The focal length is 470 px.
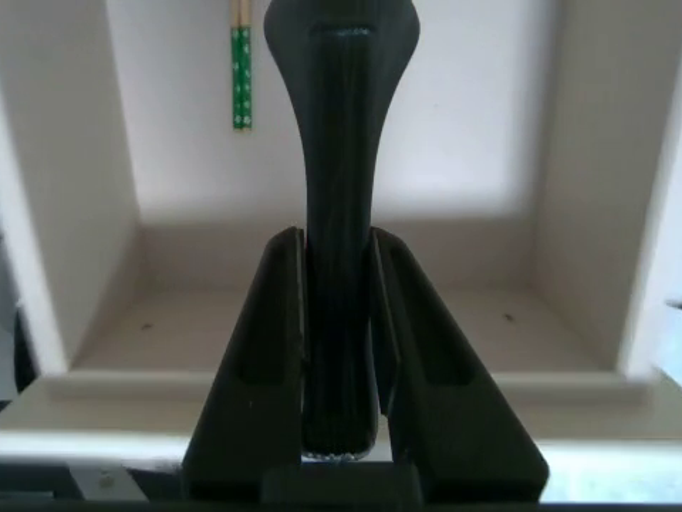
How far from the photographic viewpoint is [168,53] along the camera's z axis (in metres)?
0.345

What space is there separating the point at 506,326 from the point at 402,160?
151 mm

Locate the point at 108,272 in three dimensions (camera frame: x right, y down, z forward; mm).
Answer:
(-174, 12, 332)

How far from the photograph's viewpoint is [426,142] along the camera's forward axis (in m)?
0.378

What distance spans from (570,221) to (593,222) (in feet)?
0.084

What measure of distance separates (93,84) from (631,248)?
0.363 m

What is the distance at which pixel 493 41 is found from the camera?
0.354m

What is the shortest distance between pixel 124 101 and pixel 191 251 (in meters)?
0.132

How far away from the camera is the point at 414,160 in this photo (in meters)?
0.382

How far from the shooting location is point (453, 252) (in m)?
0.402

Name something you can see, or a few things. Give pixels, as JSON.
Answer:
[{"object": "utensil", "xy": [338, 86]}]

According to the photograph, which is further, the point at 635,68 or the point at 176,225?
the point at 176,225

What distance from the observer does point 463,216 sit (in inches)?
15.49

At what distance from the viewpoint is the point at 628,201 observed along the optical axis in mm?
284

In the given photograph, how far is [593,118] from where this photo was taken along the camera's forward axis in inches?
12.52

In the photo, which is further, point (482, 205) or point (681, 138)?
point (482, 205)

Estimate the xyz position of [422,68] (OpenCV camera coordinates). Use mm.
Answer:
(61, -143, 359)

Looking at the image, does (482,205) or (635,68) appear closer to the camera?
(635,68)
